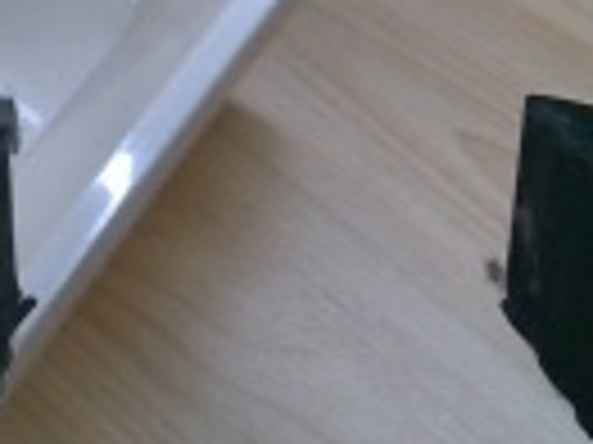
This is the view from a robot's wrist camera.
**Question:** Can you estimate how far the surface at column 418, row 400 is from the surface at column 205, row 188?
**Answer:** 6.3 centimeters

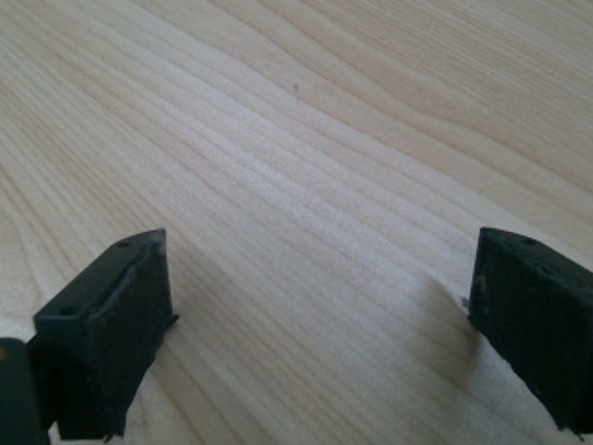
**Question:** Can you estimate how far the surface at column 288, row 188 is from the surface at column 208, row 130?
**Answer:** 3.8 centimeters

